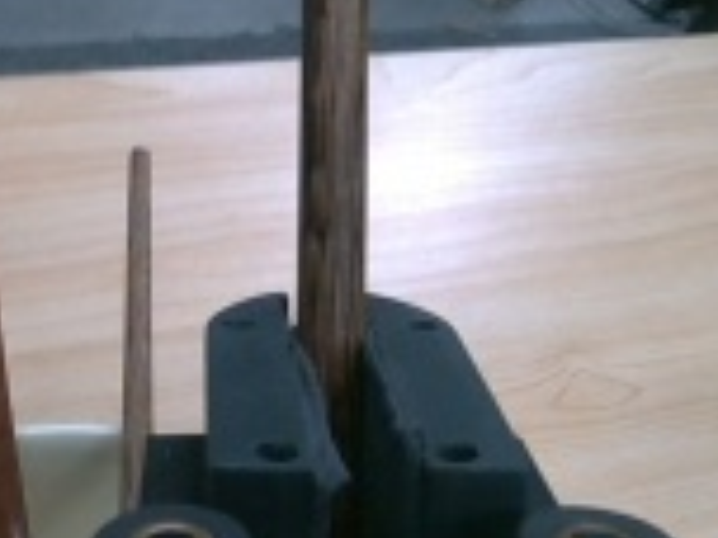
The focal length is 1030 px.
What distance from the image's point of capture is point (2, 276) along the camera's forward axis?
0.974ft

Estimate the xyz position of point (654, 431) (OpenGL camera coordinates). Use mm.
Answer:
(86, -49, -316)

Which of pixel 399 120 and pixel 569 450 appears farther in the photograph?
pixel 399 120

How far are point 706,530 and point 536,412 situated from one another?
5.5 centimetres

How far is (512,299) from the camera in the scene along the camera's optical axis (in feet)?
1.128

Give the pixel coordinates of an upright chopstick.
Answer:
(337, 44)

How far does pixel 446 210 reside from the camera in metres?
0.372

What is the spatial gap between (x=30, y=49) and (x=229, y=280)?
1.222m

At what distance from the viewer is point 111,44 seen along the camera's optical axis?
147.0 cm

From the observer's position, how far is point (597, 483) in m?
0.295

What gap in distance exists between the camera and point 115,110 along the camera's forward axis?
371 mm

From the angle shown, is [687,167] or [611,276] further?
[687,167]

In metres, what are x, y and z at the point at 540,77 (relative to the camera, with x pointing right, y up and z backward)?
(0.075, 0.081, -0.456)

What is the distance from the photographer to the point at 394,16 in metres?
1.699

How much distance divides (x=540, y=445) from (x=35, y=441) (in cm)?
16.6

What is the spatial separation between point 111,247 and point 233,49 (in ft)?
4.147

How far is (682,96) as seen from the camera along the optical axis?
1.547ft
